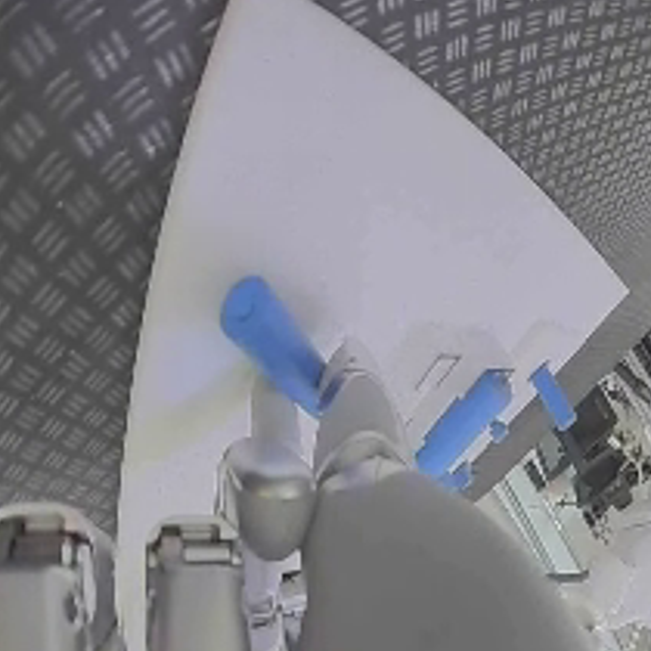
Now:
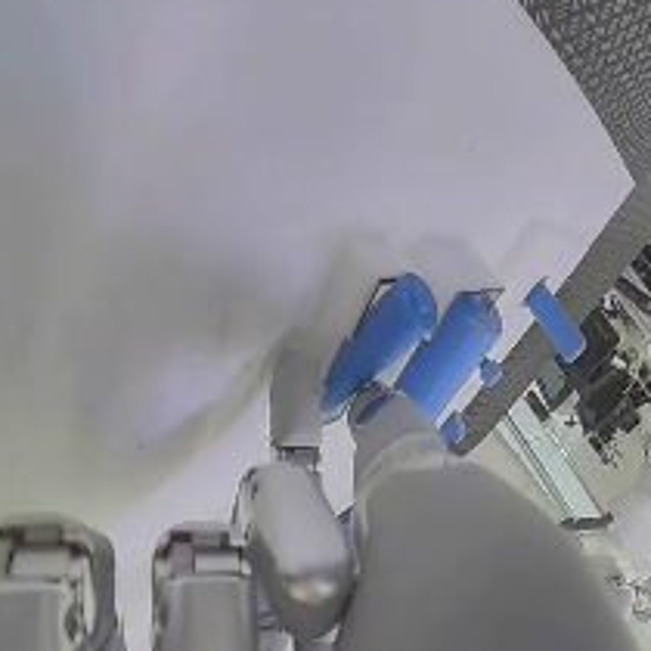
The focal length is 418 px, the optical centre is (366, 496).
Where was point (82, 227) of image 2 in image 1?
[298, 298]
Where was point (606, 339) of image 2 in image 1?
[604, 419]
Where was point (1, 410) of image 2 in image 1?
[214, 389]
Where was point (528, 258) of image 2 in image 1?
[535, 347]
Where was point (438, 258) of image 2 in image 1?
[473, 343]
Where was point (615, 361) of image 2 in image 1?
[611, 440]
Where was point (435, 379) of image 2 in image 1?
[456, 432]
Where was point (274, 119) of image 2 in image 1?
[401, 259]
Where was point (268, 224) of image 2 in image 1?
[383, 314]
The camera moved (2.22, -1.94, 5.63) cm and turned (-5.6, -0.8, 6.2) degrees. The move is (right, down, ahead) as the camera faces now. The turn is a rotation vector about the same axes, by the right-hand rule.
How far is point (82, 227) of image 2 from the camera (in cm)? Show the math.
In image 1: (298, 298)
Lens distortion: too large to triangulate
Estimated depth ≈ 5.3 cm
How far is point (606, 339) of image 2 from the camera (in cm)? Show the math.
In image 1: (604, 419)
Lens distortion: too large to triangulate
Estimated depth ≈ 160.6 cm
